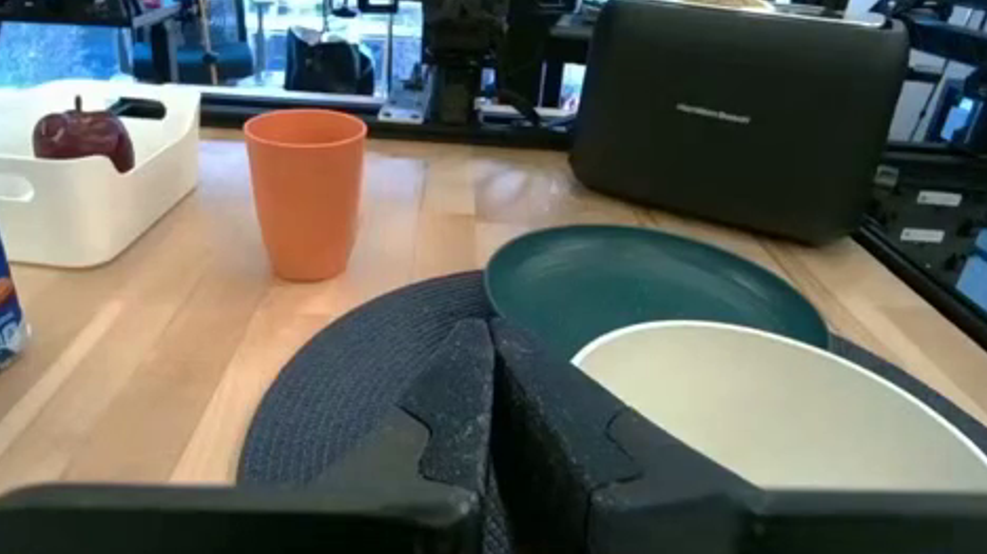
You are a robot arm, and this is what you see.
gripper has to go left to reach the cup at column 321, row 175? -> yep
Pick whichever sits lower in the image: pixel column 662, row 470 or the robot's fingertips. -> Pixel column 662, row 470.
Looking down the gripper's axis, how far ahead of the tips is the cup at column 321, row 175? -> Roughly 32 cm.
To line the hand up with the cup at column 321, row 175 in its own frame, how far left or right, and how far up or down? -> Left 7 cm, then down 6 cm.
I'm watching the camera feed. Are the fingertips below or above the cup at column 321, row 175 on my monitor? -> Below.
